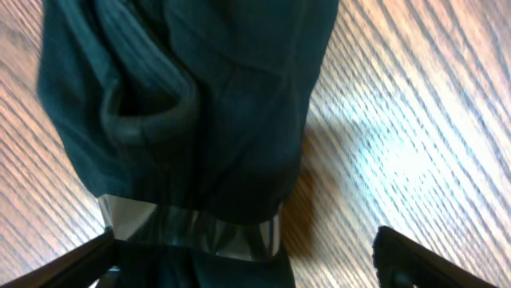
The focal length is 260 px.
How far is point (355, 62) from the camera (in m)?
0.110
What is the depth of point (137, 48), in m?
0.109
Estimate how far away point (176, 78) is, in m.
0.107
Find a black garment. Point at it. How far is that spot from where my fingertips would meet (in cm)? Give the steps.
Where the fingertips would meet: pixel (254, 237), depth ≈ 9.5 cm
Black garment: pixel (178, 78), depth ≈ 10.7 cm
Ahead = object depth - fingertip depth = 10.7 - 9.5 = 1.2 cm
Right of the fingertips ≈ -3.2 cm
Down from the fingertips ≈ -6.1 cm
Straight-line distance = √(ahead² + right² + down²) = √(1.2² + (-3.2)² + (-6.1)²) = 7.0 cm
